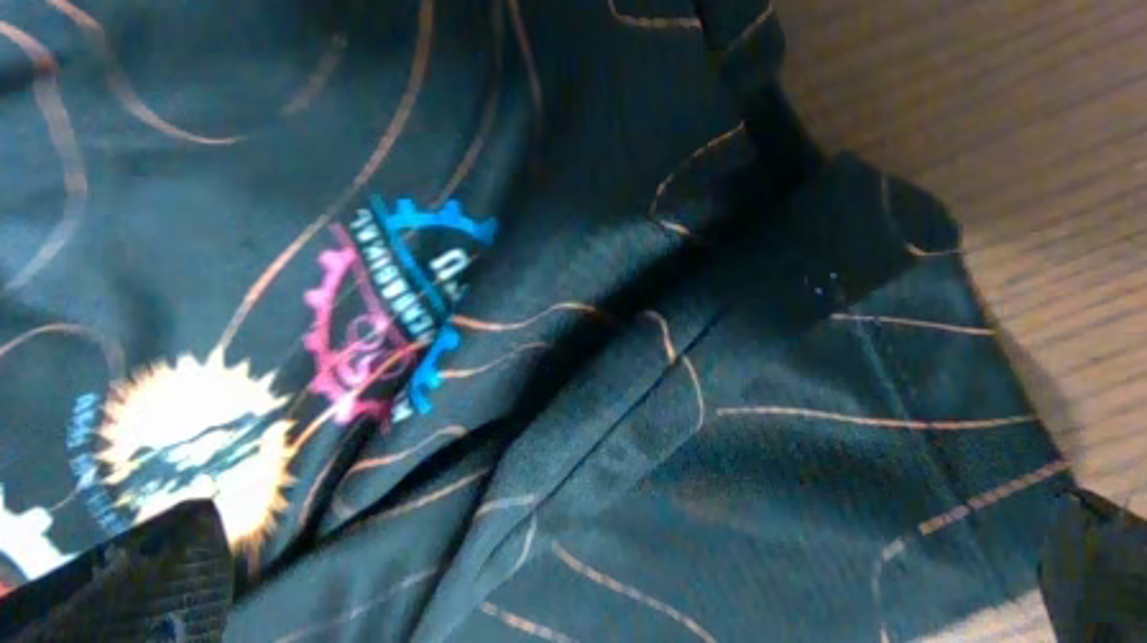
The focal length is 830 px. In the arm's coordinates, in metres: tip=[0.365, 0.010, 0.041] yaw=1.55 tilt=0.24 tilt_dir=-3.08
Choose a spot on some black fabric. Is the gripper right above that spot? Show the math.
Black fabric: pixel (348, 236)
Where the gripper would land: (633, 428)
Offset right in the picture: about -0.049 m
Offset up in the picture: about 0.030 m
Picture right, in the arm's axes = (cos(yaw), sin(yaw)) = (cos(1.55), sin(1.55)) = (0.021, 1.000)
Picture up, in the arm's axes = (-sin(yaw), cos(yaw)) = (-1.000, 0.021)
Move = offset right * picture right + offset up * picture up = -0.049 * (0.021, 1.000) + 0.030 * (-1.000, 0.021) = (-0.031, -0.048) m
Target = tip + move = (0.365, 0.010) + (-0.031, -0.048) = (0.334, -0.038) m
Length of the move = sqrt((-0.031)^2 + (-0.048)^2) = 0.057 m
Lined up (within 0.02 m)? 0.057 >= 0.02, so no
